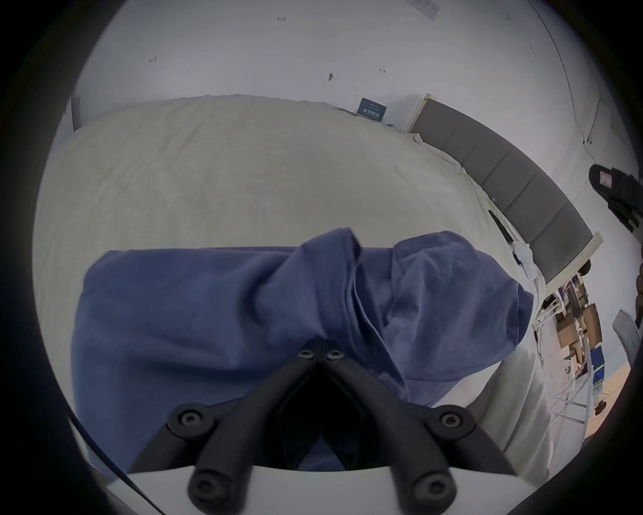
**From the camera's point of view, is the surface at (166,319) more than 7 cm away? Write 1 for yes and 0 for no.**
1

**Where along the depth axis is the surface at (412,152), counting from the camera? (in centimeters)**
56.1 cm.

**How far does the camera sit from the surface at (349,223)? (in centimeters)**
22.1 cm.

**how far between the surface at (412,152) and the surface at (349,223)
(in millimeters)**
558 mm.

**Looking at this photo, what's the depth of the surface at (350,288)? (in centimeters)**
12.9 cm.

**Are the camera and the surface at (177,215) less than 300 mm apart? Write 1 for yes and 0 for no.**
1

